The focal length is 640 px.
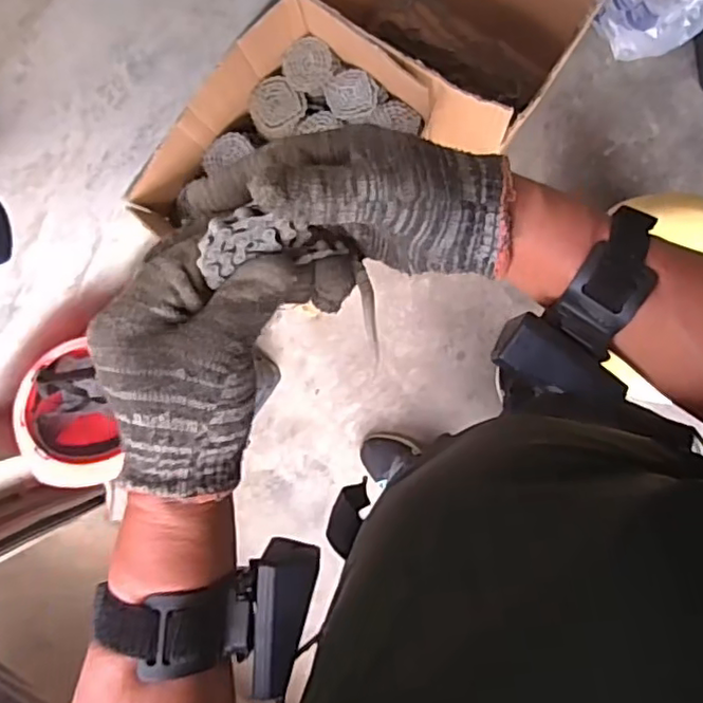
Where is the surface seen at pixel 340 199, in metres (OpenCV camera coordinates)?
(-0.003, -0.075, 0.298)

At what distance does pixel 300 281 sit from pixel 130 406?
0.103 metres

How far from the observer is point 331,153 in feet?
1.059

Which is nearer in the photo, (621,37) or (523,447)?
(523,447)

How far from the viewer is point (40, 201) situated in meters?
0.873

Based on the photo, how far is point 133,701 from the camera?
0.325 metres

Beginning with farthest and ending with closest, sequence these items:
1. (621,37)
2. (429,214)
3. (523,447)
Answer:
1. (621,37)
2. (523,447)
3. (429,214)

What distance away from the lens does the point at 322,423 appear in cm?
139.4

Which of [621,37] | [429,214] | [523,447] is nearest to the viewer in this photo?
[429,214]

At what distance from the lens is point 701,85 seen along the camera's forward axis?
4.068ft

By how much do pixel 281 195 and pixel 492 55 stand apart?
1205 mm

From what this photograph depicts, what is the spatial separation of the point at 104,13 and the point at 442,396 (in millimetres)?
912

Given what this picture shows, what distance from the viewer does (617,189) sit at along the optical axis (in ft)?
4.255

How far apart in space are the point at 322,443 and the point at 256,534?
0.763ft

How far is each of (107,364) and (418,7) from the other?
1.311 m

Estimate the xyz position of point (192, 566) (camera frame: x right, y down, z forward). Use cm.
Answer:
(-7.1, 9.7, 33.1)

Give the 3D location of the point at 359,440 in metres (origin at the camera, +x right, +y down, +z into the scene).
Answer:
(0.031, 0.168, 1.367)

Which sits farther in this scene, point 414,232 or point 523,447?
point 523,447

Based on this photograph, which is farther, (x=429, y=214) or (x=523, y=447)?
(x=523, y=447)

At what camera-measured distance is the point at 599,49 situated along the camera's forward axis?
4.139ft

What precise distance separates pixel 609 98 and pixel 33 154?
1109mm

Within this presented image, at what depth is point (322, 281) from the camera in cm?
34.9

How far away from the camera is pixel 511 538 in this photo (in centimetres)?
27.8
